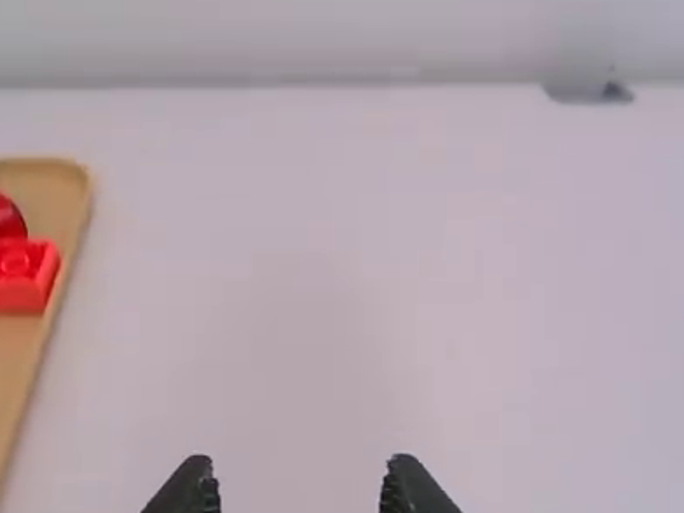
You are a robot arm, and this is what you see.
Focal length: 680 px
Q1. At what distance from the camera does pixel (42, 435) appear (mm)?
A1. 279 mm

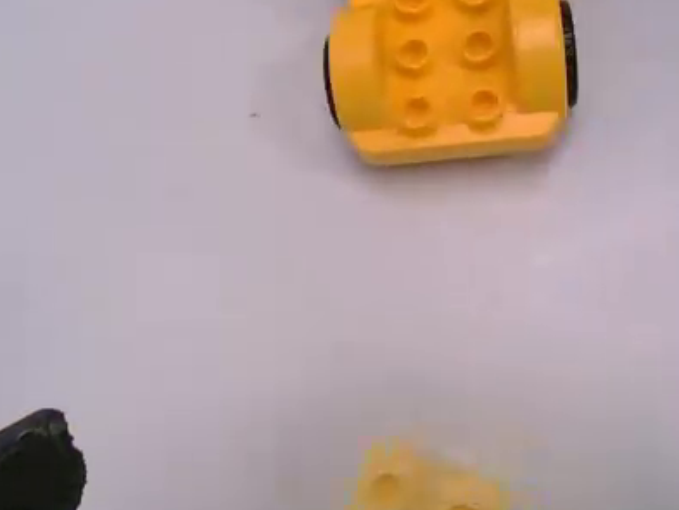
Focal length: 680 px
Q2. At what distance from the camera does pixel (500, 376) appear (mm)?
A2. 161 mm

